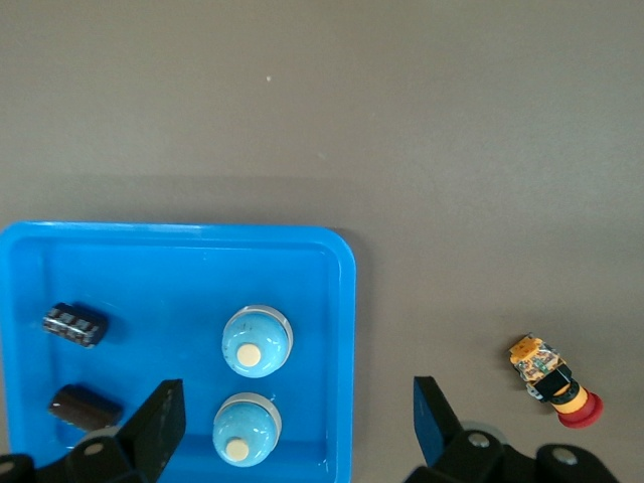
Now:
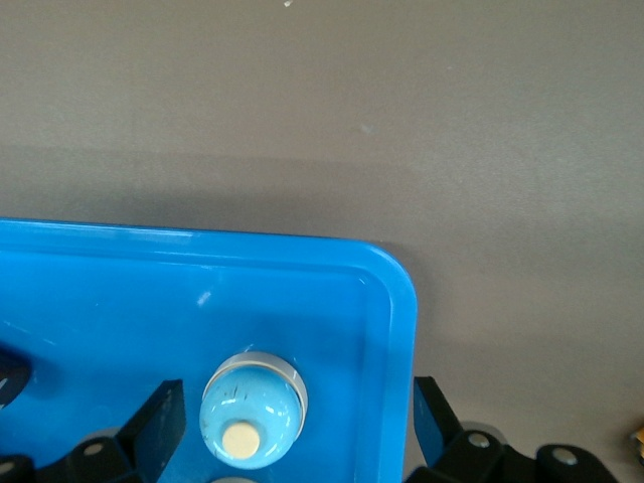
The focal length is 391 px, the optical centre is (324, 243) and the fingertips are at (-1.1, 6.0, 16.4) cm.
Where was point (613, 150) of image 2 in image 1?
[480, 163]
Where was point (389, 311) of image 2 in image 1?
[339, 272]
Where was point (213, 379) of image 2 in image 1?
[230, 322]
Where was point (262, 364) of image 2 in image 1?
[262, 311]
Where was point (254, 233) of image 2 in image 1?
[251, 225]
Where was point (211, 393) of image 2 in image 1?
[229, 330]
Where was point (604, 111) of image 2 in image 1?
[472, 138]
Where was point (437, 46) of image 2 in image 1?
[364, 101]
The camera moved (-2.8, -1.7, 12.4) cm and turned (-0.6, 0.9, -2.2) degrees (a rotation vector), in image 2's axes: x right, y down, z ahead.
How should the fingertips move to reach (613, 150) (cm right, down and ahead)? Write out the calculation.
In image 1: (480, 163)
Lens distortion: small
Corrected for the turn = (480, 163) rotated by (0.6, -0.9, 2.2) degrees = (476, 165)
Disparity in x = 476 - 613 = -137 px
Pixels from centre = 476 - 324 = 152 px
Depth = (focal length × move right - pixels from centre × move ahead) / disparity = (391 × (-2.8) - 152 × 12.4) / (-137) = (-1094.8 - 1884.8) / (-137) = -2979.6 / (-137) = 21.7 cm
Right of the camera ≈ 16.3 cm
Down from the camera ≈ -5.2 cm
From the fingertips = (right, down, depth) - fingertips = (16.3, -5.2, 21.7) - (-1.1, 6.0, 16.4) = (17.4, -11.2, 5.3) cm
Would closing now pinch that exact spot? no
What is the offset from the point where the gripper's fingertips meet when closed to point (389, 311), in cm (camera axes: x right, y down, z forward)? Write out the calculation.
In image 1: (339, 272)
Lens distortion: small
Corrected for the turn = (339, 272) rotated by (0.6, -0.9, 2.2) degrees = (332, 268)
Disparity in x = 332 - 389 = -57 px
Pixels from centre = 332 - 324 = 8 px
Depth = (focal length × move right - pixels from centre × move ahead) / disparity = (391 × (-2.8) - 8 × 12.4) / (-57) = (-1094.8 - 99.2) / (-57) = -1194 / (-57) = 20.9 cm
Right of the camera = (x - centre x) × depth / focal length = (389 - 324) × 20.9 / 391 = 3.5 cm
Down from the camera = (y - centre y) × depth / focal length = (311 - 243) × 20.9 / 391 = 3.6 cm
From the fingertips = (right, down, depth) - fingertips = (3.5, 3.6, 20.9) - (-1.1, 6.0, 16.4) = (4.6, -2.4, 4.5) cm
Would closing now pinch that exact spot? no
